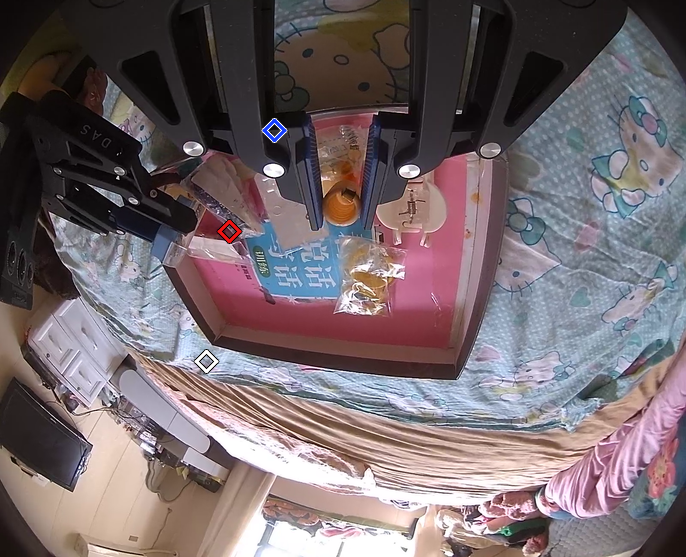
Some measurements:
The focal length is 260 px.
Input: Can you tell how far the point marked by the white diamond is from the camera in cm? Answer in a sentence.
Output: The distance between the lens and the point marked by the white diamond is 43.7 cm.
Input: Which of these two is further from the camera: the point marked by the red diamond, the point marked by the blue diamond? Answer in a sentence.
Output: Of the pair the point marked by the red diamond and the point marked by the blue diamond, the one farther out is the point marked by the red diamond.
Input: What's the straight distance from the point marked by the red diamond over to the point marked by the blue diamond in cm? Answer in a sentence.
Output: The point marked by the blue diamond lies at a distance from the point marked by the red diamond of about 17.6 cm.
